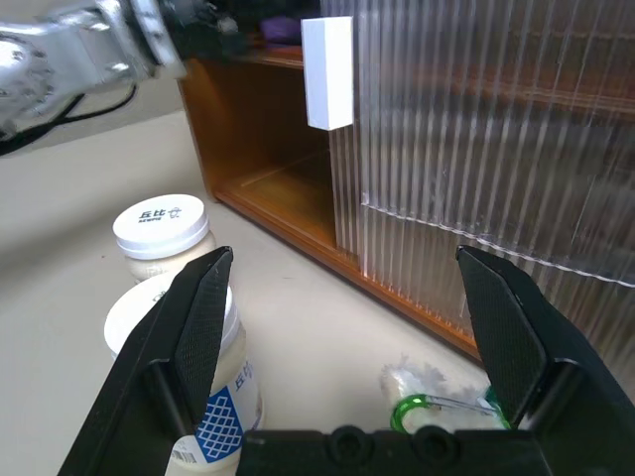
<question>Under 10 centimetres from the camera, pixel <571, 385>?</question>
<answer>yes</answer>
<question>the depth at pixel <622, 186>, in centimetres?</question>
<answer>~14 centimetres</answer>
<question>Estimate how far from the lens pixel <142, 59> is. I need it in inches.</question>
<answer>~10 inches</answer>
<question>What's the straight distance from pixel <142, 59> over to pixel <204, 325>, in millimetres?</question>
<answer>~239 millimetres</answer>
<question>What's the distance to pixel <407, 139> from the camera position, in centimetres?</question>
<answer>~20 centimetres</answer>
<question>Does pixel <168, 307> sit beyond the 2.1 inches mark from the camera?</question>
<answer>yes</answer>
